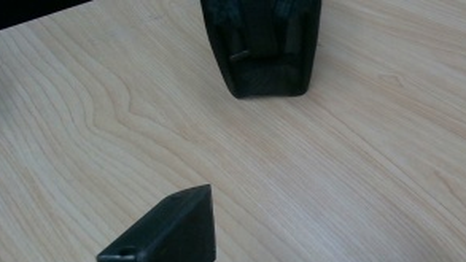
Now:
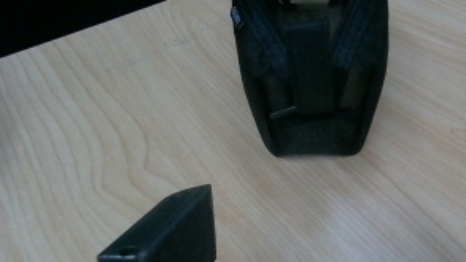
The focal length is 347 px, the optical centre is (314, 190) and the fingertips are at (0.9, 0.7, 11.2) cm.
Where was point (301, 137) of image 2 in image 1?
[257, 80]
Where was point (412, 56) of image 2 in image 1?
[350, 23]
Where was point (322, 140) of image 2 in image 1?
[273, 83]
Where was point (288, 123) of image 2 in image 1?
[245, 66]
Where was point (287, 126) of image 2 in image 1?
[244, 70]
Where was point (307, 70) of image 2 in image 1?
[254, 17]
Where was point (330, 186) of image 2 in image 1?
[281, 118]
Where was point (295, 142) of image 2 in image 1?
[252, 85]
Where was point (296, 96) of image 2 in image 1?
[248, 41]
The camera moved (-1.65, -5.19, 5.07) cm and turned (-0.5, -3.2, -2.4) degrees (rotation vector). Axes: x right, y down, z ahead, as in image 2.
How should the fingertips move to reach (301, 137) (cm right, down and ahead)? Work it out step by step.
Same point in image 1: (257, 80)
Lens distortion: small
With the camera's turn undone = (257, 80) rotated by (0.5, 3.2, 2.4) degrees = (281, 76)
Parallax in y = 76 − 137 = -61 px
Pixels from centre = 76 − 190 = -114 px
Depth = (focal length × move down − pixels from centre × move ahead) / parallax = (347 × (-5.19) − (-114) × 5.07) / (-61) = (-1800.93 − (-577.98)) / (-61) = -1222.95 / (-61) = 20.0 cm
Right of the camera = (x − centre x) × depth / focal length = (301 − 314) × 20.0 / 347 = -0.7 cm
Down from the camera = (y − centre y) × depth / focal length = (137 − 190) × 20.0 / 347 = -3.1 cm
Offset = (right, down, depth) − fingertips = (-0.7, -3.1, 20.0) − (0.9, 0.7, 11.2) = (-1.6, -3.8, 8.8) cm
Between the fingers? no
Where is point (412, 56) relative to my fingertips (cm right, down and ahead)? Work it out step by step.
Same point in image 1: (350, 23)
Lens distortion: small
With the camera's turn undone = (350, 23) rotated by (0.5, 3.2, 2.4) degrees = (377, 20)
Parallax in y = 20 − 56 = -36 px
Pixels from centre = 20 − 190 = -170 px
Depth = (focal length × move down − pixels from centre × move ahead) / parallax = (347 × (-5.19) − (-170) × 5.07) / (-36) = (-1800.93 − (-861.9)) / (-36) = -939.03 / (-36) = 26.1 cm
Right of the camera = (x − centre x) × depth / focal length = (412 − 314) × 26.1 / 347 = 7.4 cm
Down from the camera = (y − centre y) × depth / focal length = (56 − 190) × 26.1 / 347 = -10.1 cm
Offset = (right, down, depth) − fingertips = (7.4, -10.1, 26.1) − (0.9, 0.7, 11.2) = (6.5, -10.8, 14.9) cm
Between the fingers? no
